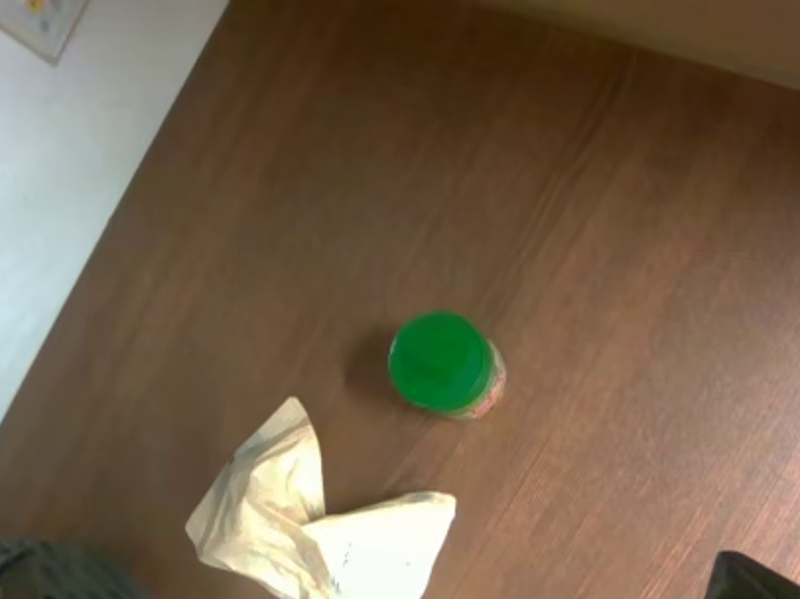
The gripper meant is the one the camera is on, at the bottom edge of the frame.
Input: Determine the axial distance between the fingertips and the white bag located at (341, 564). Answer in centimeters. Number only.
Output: 27.9
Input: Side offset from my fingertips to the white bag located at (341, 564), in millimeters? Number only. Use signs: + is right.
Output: -28
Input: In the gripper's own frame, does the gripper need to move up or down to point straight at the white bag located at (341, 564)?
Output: down
